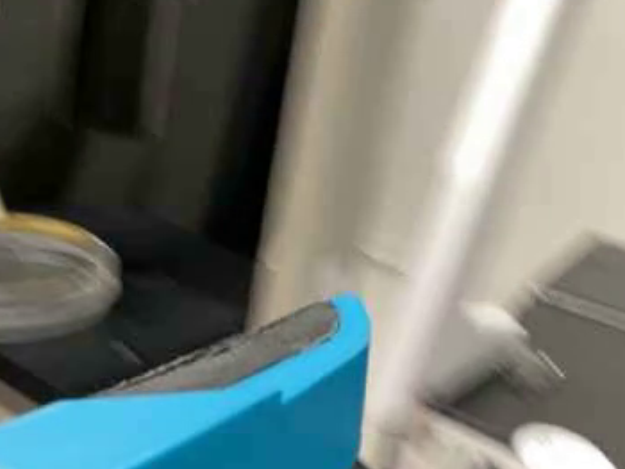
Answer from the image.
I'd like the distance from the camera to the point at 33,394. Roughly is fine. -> 32 centimetres.
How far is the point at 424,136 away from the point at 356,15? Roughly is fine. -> roughly 88 centimetres
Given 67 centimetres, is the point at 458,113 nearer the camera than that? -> No
